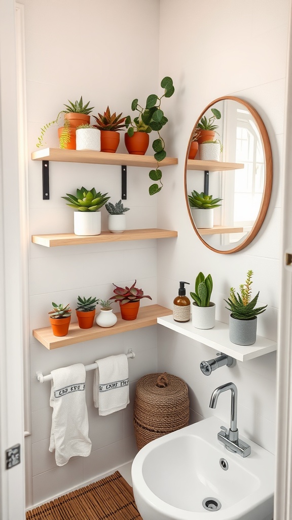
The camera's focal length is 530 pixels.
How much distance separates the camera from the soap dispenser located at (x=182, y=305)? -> 226.6 cm
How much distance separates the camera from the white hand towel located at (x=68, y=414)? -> 227.8 cm
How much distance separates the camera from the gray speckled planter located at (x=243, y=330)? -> 195.1 cm
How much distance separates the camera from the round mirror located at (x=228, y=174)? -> 211.7 cm
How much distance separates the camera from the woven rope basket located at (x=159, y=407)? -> 233.7 cm
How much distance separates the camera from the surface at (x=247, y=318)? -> 195.8 cm
